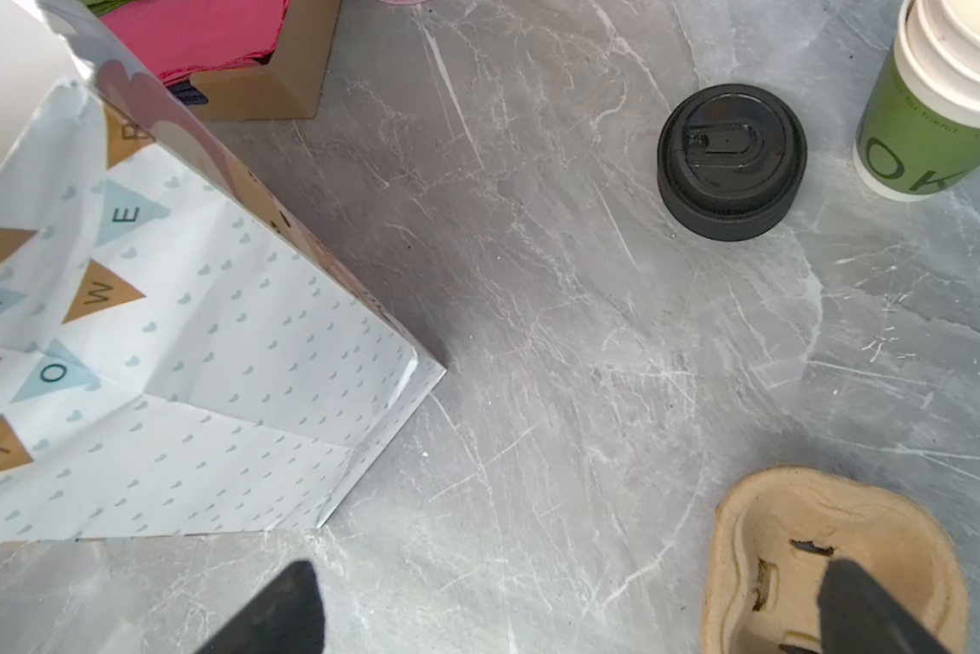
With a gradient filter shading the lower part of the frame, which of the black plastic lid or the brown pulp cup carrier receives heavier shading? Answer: The brown pulp cup carrier
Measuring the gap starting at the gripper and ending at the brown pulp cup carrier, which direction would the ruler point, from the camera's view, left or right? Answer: Right
